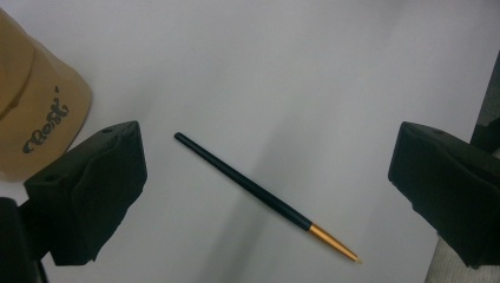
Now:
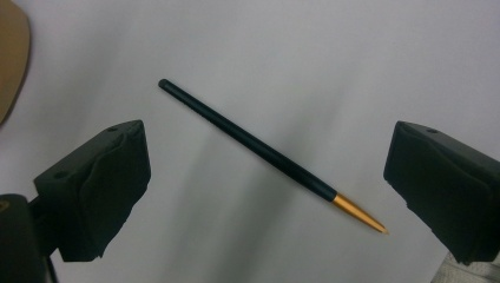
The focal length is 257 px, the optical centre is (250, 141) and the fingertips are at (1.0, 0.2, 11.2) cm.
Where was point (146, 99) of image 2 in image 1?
[164, 149]
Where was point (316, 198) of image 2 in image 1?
[295, 228]
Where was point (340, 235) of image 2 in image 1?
[318, 264]
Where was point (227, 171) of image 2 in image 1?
[221, 205]
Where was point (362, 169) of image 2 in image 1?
[340, 203]
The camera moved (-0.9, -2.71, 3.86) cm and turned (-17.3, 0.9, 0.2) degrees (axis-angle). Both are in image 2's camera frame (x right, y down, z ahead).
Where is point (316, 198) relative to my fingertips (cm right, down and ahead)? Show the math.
Same point in image 1: (295, 228)
Lens distortion: small
With the camera's turn undone = (295, 228) rotated by (17.3, -0.9, -0.2) degrees = (289, 147)
Disparity in y = 147 - 198 = -51 px
Pixels from centre = 147 - 141 = 6 px
Depth = (focal length × move down - pixels from centre × move ahead) / disparity = (257 × (-2.71) - 6 × 3.86) / (-51) = (-696.47 - 23.16) / (-51) = -719.63 / (-51) = 14.1 cm
Right of the camera = (x - centre x) × depth / focal length = (316 - 250) × 14.1 / 257 = 3.6 cm
Down from the camera = (y - centre y) × depth / focal length = (198 - 141) × 14.1 / 257 = 3.1 cm
From the fingertips = (right, down, depth) - fingertips = (3.6, 3.1, 14.1) - (1.0, 0.2, 11.2) = (2.6, 2.9, 2.9) cm
Is that point where the fingertips would close? no
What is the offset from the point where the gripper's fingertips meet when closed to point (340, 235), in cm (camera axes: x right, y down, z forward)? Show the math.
Same point in image 1: (318, 264)
Lens distortion: small
With the camera's turn undone = (318, 264) rotated by (17.3, -0.9, -0.2) degrees = (308, 178)
Disparity in y = 178 - 235 = -57 px
Pixels from centre = 178 - 141 = 37 px
Depth = (focal length × move down - pixels from centre × move ahead) / disparity = (257 × (-2.71) - 37 × 3.86) / (-57) = (-696.47 - 142.82) / (-57) = -839.29 / (-57) = 14.7 cm
Right of the camera = (x - centre x) × depth / focal length = (340 - 250) × 14.7 / 257 = 5.1 cm
Down from the camera = (y - centre y) × depth / focal length = (235 - 141) × 14.7 / 257 = 5.4 cm
From the fingertips = (right, down, depth) - fingertips = (5.1, 5.4, 14.7) - (1.0, 0.2, 11.2) = (4.1, 5.2, 3.5) cm
Is that point where the fingertips would close? no
